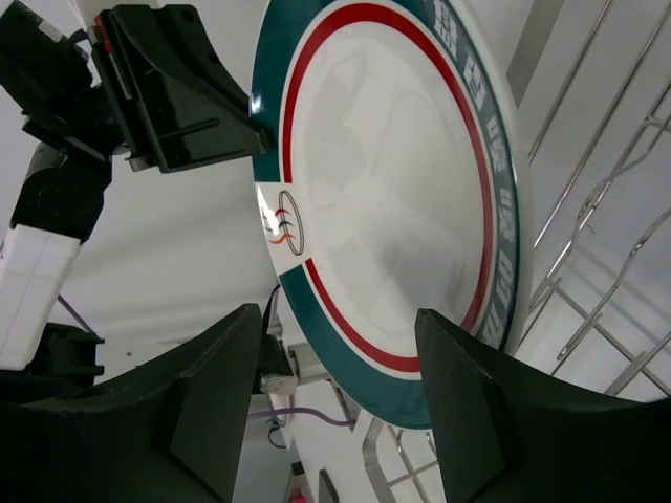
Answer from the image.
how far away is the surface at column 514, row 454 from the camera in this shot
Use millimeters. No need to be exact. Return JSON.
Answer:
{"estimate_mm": 64}
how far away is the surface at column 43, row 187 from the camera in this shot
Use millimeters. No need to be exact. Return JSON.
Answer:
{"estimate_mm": 323}
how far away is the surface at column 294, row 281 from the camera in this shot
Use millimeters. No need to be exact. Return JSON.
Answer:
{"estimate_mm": 255}
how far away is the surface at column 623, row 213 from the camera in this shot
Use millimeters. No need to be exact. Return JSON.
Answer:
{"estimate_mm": 243}
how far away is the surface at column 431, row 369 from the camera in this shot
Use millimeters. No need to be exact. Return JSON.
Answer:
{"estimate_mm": 121}
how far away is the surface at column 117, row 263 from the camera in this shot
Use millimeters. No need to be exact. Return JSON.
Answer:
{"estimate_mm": 833}
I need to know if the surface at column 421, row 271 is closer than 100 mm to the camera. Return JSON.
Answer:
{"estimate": false}
